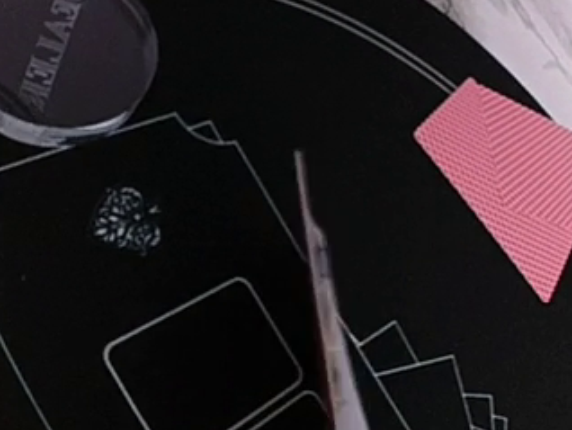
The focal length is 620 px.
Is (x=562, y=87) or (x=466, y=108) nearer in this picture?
(x=466, y=108)

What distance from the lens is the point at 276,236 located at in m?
0.18

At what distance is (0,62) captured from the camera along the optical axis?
14.4cm

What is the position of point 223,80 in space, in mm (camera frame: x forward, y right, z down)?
(191, -20, -42)

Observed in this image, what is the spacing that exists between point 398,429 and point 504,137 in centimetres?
14.9

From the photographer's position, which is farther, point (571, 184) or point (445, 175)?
point (571, 184)

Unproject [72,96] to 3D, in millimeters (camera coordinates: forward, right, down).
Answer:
(152, -55, -30)

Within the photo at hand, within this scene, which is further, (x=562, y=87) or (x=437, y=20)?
(x=562, y=87)

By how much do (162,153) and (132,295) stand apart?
42 millimetres

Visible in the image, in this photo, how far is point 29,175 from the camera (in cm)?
14.6

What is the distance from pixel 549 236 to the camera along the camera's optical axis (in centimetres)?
25.3

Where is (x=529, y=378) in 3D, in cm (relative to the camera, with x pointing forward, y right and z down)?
(21.0, 8.8, 6.1)

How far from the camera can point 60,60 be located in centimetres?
15.4

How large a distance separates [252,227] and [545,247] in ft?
0.46

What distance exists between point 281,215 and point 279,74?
5.2cm

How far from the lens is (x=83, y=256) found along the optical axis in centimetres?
14.5

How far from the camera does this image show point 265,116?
0.636ft

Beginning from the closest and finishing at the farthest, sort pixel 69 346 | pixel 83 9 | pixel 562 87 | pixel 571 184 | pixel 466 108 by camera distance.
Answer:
pixel 69 346 → pixel 83 9 → pixel 466 108 → pixel 571 184 → pixel 562 87

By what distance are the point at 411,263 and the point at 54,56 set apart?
0.13 metres

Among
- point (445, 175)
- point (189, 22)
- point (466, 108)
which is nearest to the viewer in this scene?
point (189, 22)

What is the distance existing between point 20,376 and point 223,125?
0.309 feet

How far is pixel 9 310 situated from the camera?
0.429 feet

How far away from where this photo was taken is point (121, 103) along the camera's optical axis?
15.9 centimetres
